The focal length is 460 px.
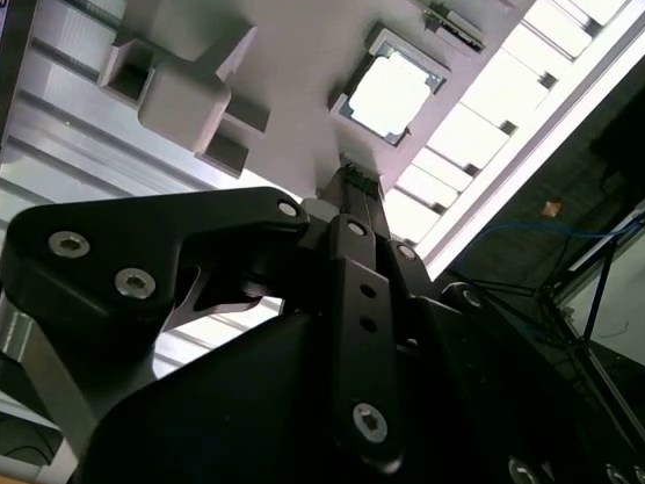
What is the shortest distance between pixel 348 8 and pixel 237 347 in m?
0.26

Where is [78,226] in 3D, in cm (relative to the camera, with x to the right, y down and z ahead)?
(-4.3, -0.3, 7.9)

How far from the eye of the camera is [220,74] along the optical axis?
0.21 meters

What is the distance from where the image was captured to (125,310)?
2.73 inches

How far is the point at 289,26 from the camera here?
0.923 ft

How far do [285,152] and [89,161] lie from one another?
0.486 feet

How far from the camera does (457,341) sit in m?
0.09

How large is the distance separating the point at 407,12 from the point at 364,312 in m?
0.25

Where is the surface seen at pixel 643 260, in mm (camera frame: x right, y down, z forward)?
(886, 51, 1276)

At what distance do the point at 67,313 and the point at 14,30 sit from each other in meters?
0.29

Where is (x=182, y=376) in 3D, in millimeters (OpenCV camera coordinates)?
(-20, 20, 67)

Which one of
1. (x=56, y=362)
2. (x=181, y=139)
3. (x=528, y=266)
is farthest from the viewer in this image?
(x=528, y=266)

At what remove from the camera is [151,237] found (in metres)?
0.09

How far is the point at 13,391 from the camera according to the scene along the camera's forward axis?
0.272ft

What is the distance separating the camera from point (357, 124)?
30.8 centimetres

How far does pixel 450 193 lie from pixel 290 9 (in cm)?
18.0

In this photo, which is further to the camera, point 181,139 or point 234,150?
point 234,150

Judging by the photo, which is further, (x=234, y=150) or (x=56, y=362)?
(x=234, y=150)

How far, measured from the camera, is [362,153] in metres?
0.33

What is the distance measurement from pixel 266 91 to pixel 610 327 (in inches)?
59.35

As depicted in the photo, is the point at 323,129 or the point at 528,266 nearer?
the point at 323,129

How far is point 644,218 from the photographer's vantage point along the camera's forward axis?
1.14 meters

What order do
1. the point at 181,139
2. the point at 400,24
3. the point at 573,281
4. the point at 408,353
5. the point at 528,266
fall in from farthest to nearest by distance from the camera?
the point at 528,266, the point at 573,281, the point at 400,24, the point at 181,139, the point at 408,353
